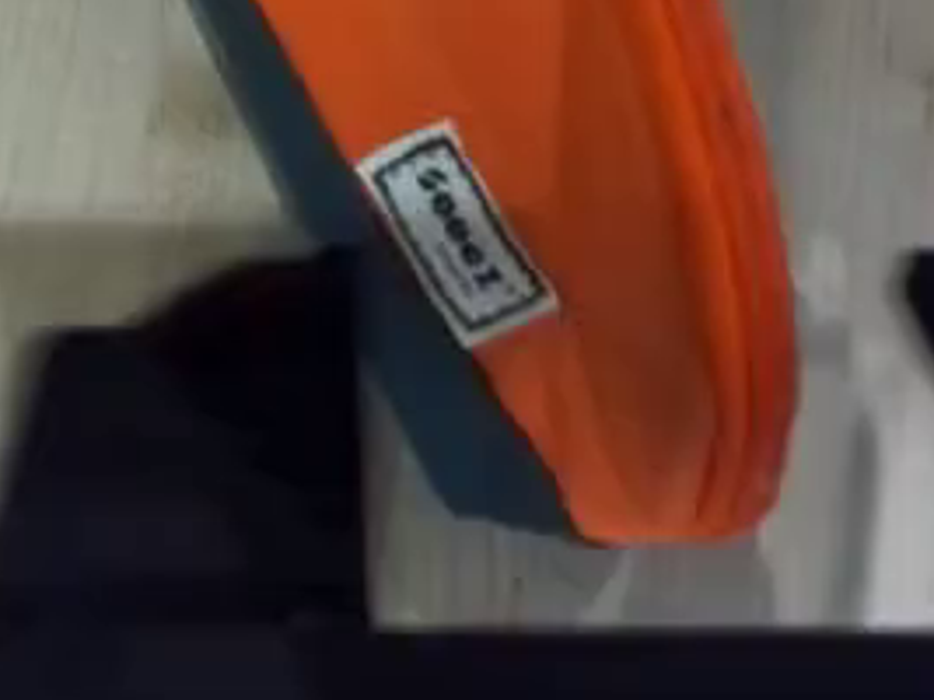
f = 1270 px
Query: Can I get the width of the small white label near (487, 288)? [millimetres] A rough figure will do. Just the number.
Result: 17
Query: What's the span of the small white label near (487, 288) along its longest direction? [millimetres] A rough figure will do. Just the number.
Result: 34
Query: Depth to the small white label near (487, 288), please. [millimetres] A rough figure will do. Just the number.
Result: 199
